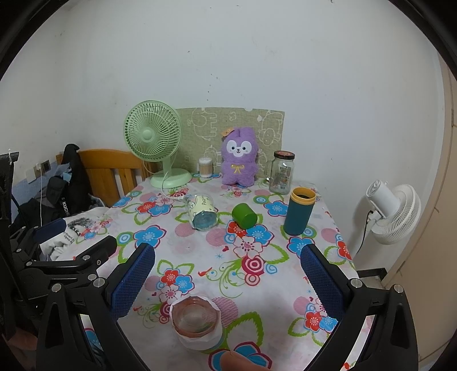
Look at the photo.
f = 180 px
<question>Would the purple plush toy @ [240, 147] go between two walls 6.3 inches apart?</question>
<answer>yep</answer>
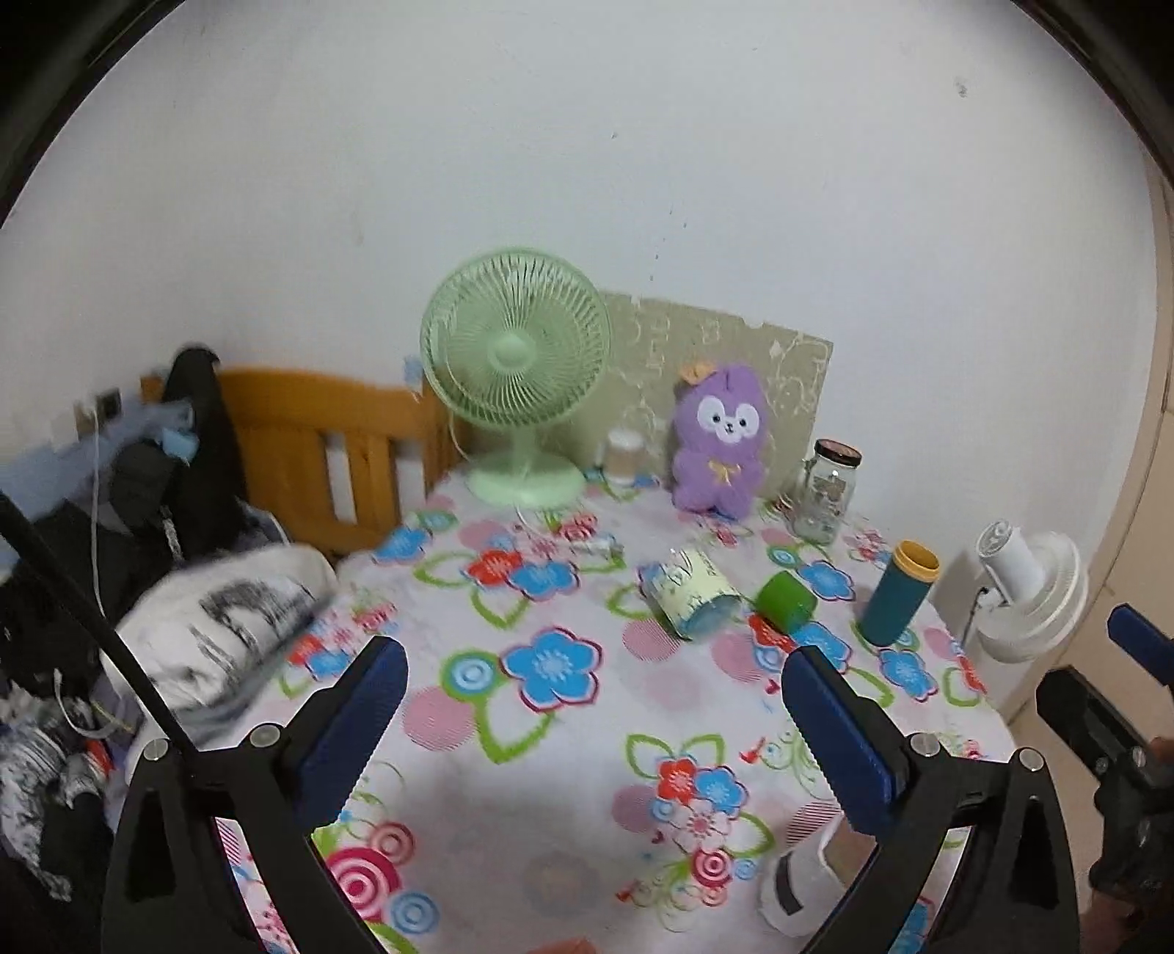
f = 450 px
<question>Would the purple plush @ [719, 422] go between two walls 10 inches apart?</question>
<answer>yep</answer>
